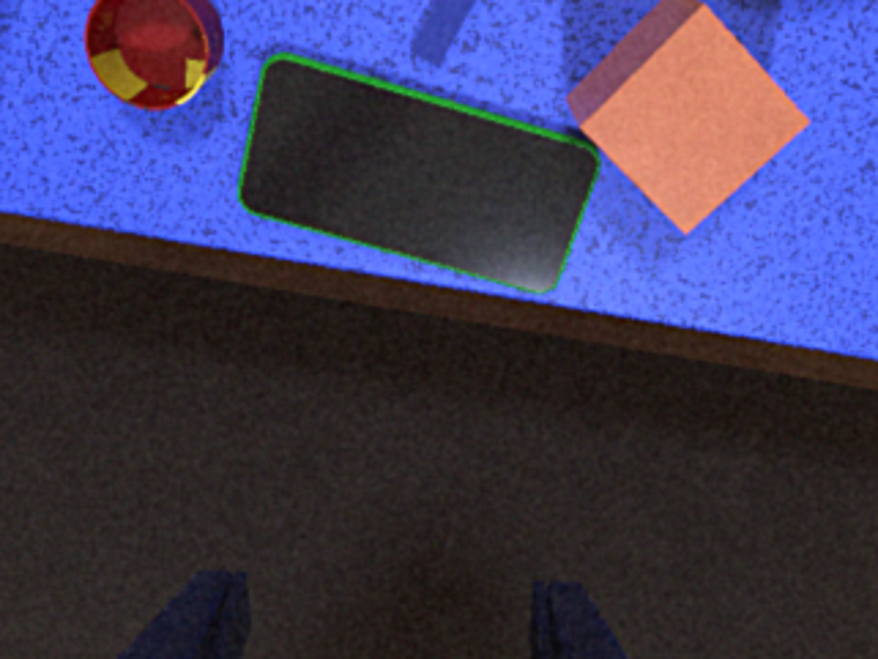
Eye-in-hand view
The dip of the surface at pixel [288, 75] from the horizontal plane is 2°.
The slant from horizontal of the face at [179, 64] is 0°.
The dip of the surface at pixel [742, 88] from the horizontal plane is 0°.
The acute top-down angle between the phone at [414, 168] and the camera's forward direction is 78°.
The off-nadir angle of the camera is 24°.
